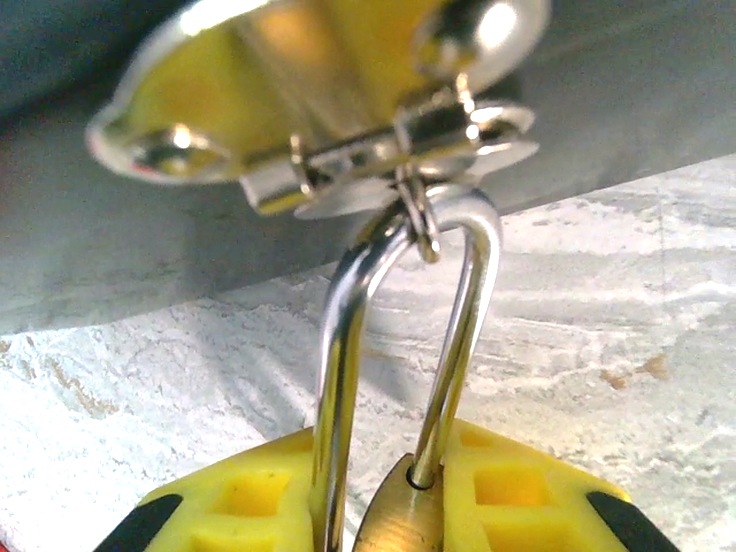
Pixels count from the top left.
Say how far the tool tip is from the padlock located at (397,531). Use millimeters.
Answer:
22 mm.
